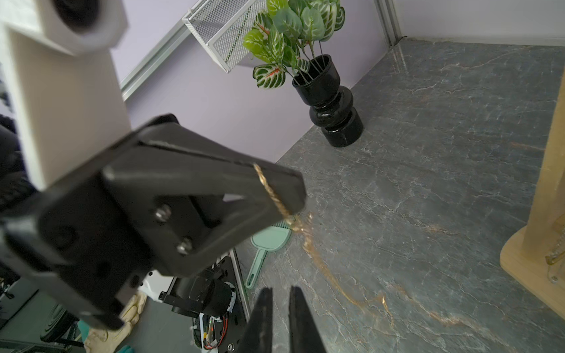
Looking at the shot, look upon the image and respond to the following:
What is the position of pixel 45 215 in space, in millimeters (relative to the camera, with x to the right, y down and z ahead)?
(-80, 12, 75)

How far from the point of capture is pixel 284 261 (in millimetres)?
462

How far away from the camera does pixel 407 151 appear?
0.440m

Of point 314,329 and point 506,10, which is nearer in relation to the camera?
point 314,329

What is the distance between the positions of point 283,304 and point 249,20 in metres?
0.479

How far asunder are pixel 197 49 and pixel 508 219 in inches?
24.42

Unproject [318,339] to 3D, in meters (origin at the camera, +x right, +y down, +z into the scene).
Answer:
(0.010, 0.045, 0.067)

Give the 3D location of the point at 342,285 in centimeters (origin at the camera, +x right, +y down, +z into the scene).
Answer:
(9.8, 16.7, 37.3)

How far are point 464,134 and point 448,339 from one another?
30.0 centimetres

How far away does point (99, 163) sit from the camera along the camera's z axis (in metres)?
0.094

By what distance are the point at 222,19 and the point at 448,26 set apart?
53.2cm

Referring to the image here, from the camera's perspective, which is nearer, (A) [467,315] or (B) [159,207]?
(B) [159,207]

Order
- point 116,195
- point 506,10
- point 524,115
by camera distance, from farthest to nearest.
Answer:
point 506,10 → point 524,115 → point 116,195

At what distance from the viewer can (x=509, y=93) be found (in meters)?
0.387

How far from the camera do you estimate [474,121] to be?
39.6cm

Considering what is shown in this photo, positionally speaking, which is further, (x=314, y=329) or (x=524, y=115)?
(x=524, y=115)

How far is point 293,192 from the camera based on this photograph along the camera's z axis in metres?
0.096

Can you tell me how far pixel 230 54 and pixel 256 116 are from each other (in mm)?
215

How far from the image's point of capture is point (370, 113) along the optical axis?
55.5 centimetres

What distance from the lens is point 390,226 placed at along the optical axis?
380 mm

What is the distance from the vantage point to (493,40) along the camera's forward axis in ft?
1.577

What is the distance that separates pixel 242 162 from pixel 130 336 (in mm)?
771

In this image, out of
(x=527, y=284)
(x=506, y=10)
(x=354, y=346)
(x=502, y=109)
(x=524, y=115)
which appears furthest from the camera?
(x=506, y=10)
